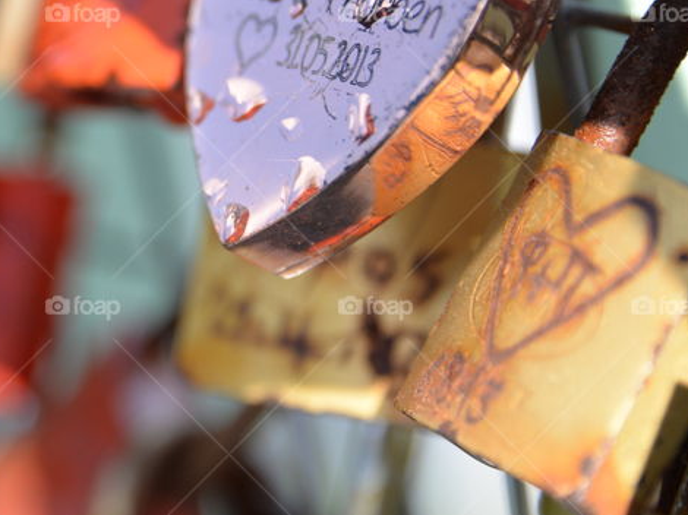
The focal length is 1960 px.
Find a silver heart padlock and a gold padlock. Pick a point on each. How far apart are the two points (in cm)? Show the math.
Silver heart padlock: at (366, 16), depth ~ 17.4 cm
Gold padlock: at (341, 302), depth ~ 20.3 cm
Difference across the image ~ 2.9 cm
Depth difference = 20.3 - 17.4 = 2.9 cm
Distance = sqrt(difference across the image**2 + depth difference**2) = sqrt(2.9**2 + 2.9**2) = 4.1 cm
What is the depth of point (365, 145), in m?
0.170
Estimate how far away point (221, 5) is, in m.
0.192
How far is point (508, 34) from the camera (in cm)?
16.8
